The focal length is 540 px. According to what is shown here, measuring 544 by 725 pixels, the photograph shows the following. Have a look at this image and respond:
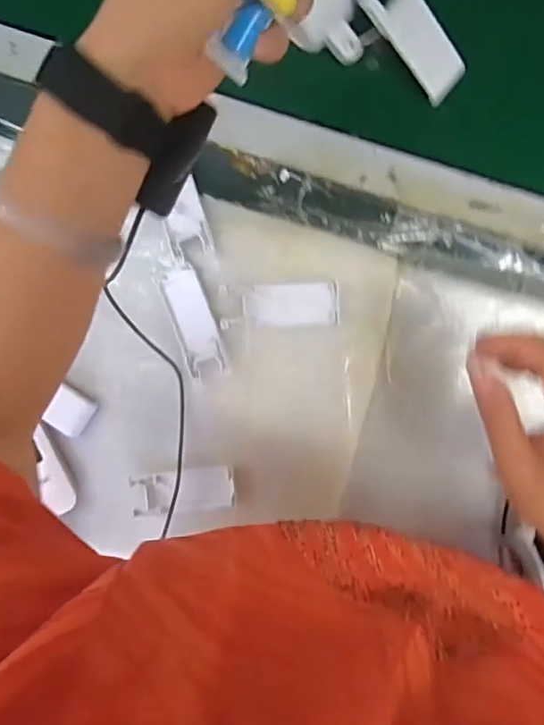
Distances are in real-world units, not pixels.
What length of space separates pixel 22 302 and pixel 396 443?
1.130ft

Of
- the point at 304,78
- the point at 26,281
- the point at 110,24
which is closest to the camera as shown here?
the point at 110,24

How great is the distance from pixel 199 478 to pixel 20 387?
227 millimetres

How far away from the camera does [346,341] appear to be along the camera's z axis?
1.604 ft

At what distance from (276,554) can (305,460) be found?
228mm

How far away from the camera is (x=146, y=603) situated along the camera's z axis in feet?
0.647

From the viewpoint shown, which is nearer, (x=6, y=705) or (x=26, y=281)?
(x=6, y=705)

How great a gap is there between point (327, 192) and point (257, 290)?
10.9cm

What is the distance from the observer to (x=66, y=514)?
51.0 centimetres

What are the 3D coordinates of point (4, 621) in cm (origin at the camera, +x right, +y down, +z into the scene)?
(-8.7, 8.4, 17.7)

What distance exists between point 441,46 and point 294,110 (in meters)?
0.134

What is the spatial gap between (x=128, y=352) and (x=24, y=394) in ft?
0.636

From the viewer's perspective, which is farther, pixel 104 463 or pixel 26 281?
pixel 104 463

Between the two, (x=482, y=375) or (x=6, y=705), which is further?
(x=482, y=375)

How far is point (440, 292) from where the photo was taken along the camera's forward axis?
483 mm

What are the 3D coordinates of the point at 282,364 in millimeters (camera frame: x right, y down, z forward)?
(10, 2, 492)

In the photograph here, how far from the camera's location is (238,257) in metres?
0.485

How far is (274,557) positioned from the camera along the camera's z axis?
26.7 cm

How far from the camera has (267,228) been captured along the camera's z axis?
1.615ft

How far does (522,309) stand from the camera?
18.82 inches

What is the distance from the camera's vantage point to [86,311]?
31.0 centimetres

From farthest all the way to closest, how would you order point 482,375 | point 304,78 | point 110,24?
1. point 304,78
2. point 482,375
3. point 110,24

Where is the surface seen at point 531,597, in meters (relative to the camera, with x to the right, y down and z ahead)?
(0.134, 0.122, 0.277)
